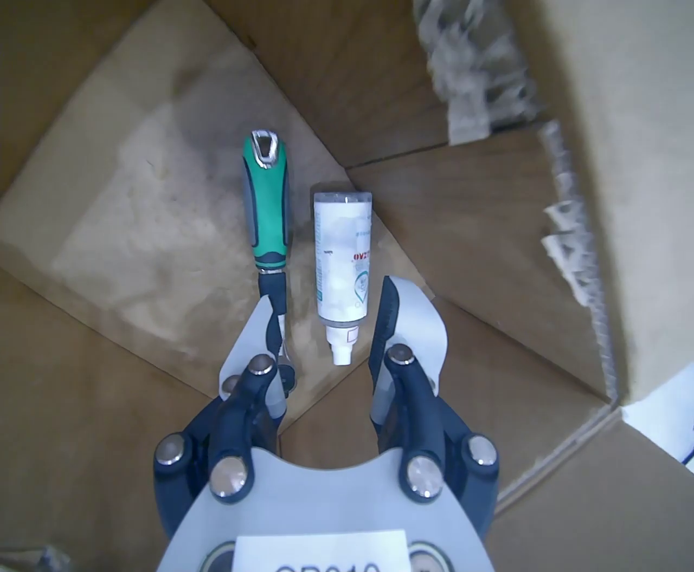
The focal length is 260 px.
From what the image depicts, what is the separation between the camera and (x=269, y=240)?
178 mm

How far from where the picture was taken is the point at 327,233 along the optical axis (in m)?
0.175

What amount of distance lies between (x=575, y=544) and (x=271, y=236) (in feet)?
0.737

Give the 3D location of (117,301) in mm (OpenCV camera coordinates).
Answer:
(-163, 12, 186)

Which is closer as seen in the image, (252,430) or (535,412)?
(252,430)

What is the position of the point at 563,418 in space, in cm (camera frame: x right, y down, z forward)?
(12.0, 7.1, 13.3)

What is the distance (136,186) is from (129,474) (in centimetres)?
17.6

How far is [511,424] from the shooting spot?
150 millimetres

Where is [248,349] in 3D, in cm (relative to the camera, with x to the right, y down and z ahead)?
(-3.3, 2.3, 9.4)

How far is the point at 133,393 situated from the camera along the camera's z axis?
0.184 m

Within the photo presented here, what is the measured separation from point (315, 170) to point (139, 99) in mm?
114

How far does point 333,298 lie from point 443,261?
80mm

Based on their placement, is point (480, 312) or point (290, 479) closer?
point (290, 479)

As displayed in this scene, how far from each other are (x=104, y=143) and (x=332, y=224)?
149mm

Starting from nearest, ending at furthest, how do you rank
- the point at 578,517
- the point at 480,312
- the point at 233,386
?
the point at 233,386
the point at 578,517
the point at 480,312

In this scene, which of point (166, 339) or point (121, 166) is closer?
point (121, 166)

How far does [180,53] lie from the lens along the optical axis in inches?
5.59

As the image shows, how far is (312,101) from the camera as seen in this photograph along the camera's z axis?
140mm

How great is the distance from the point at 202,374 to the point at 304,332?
0.307 feet

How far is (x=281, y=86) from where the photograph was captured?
159mm

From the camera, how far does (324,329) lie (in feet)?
0.777

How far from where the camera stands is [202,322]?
208 millimetres

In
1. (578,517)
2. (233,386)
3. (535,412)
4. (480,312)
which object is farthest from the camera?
(480,312)
